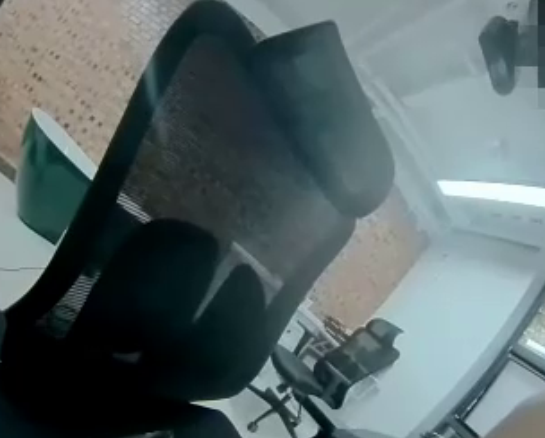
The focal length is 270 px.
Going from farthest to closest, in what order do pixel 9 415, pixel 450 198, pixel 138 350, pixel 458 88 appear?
pixel 450 198
pixel 458 88
pixel 138 350
pixel 9 415

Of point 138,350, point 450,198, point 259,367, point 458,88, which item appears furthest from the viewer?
point 450,198

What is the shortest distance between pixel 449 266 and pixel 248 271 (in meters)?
3.131

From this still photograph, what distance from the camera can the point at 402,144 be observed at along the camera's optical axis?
277.2 cm

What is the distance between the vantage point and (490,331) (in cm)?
191.9

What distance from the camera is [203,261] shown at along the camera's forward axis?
0.390 metres

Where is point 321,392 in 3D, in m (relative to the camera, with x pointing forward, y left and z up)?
(1.444, -0.331, -1.059)

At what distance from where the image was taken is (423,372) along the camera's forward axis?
81.22 inches

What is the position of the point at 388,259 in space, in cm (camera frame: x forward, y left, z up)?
(309.6, -137.2, -42.6)

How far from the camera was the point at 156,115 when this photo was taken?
1.035ft

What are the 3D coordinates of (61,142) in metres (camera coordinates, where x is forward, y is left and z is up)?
(1.576, 1.359, 0.593)

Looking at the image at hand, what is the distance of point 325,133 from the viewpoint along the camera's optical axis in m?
0.473

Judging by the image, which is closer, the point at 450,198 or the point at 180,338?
the point at 180,338

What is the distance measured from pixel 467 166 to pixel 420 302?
147.0cm

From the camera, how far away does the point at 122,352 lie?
0.335m

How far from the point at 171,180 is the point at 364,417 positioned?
2765mm

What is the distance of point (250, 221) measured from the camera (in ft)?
1.453

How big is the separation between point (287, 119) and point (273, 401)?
1886mm

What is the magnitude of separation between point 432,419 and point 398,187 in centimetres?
238.4

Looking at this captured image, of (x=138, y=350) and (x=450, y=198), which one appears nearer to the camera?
(x=138, y=350)

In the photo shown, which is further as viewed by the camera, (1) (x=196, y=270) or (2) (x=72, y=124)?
(2) (x=72, y=124)

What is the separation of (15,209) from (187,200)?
6.930ft

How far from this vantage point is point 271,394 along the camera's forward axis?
1.776 meters
